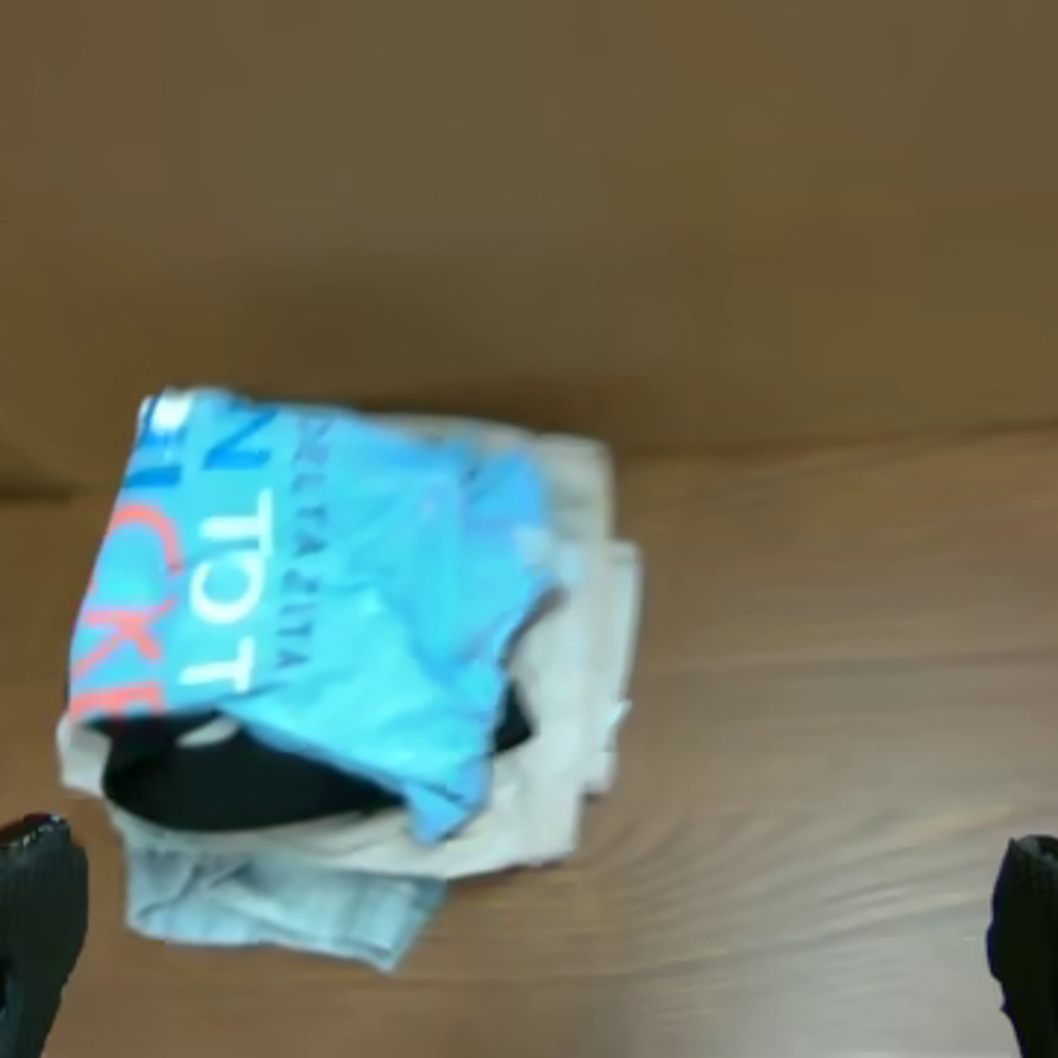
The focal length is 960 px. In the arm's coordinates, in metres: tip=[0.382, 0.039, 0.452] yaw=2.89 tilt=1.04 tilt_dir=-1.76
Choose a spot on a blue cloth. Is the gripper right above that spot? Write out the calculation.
Blue cloth: pixel (321, 583)
Spot straight below the gripper: below the image
Offset right in the image: about -0.137 m
Offset up in the image: about 0.206 m
Image right, in the arm's axes = (cos(yaw), sin(yaw)) = (cos(2.89), sin(2.89)) = (-0.969, 0.249)
Image up, in the arm's axes = (-sin(yaw), cos(yaw)) = (-0.249, -0.969)
Move = offset right * image right + offset up * image up = -0.137 * (-0.969, 0.249) + 0.206 * (-0.249, -0.969) = (0.081, -0.234) m
Target = tip + move = (0.382, 0.039) + (0.081, -0.234) = (0.463, -0.195) m
Distance to move = sqrt(0.081^2 + (-0.234)^2) = 0.248 m
Lined up (within 0.02 m)? 0.248 >= 0.02, so no
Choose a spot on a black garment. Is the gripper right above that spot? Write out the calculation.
Black garment: pixel (230, 783)
Spot straight below the gripper: below the image
Offset right in the image: about -0.180 m
Offset up in the image: about 0.120 m
Image right, in the arm's axes = (cos(yaw), sin(yaw)) = (cos(2.89), sin(2.89)) = (-0.969, 0.249)
Image up, in the arm's axes = (-sin(yaw), cos(yaw)) = (-0.249, -0.969)
Move = offset right * image right + offset up * image up = -0.180 * (-0.969, 0.249) + 0.120 * (-0.249, -0.969) = (0.145, -0.161) m
Target = tip + move = (0.382, 0.039) + (0.145, -0.161) = (0.527, -0.122) m
Distance to move = sqrt(0.145^2 + (-0.161)^2) = 0.217 m
Lined up (within 0.02 m)? 0.217 >= 0.02, so no
